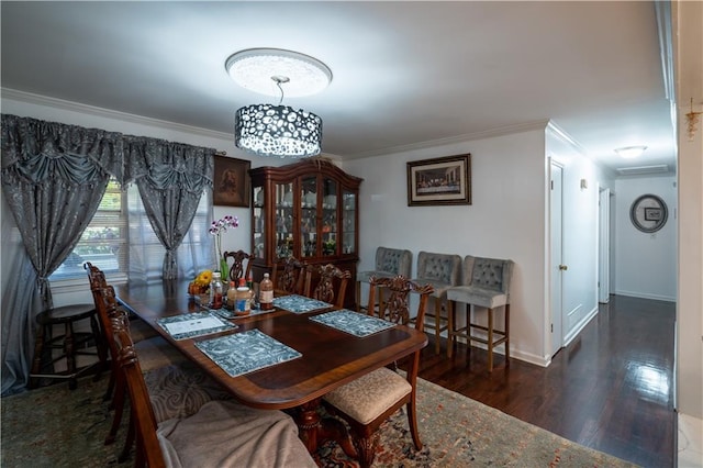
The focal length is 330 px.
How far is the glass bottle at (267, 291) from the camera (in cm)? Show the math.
Endpoints: (266, 272), (266, 310)
Actual size: about 25.0 cm
Apparent size = 310 - 272 = 38 px
Distance from the camera = focal length * actual size / apparent size = 330 * 25.0 / 38 = 217.1 cm
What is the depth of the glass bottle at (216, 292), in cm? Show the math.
Endpoints: (216, 271), (216, 309)
Actual size: about 25.6 cm
Apparent size = 309 - 271 = 38 px
Distance from the camera = focal length * actual size / apparent size = 330 * 25.6 / 38 = 222.3 cm
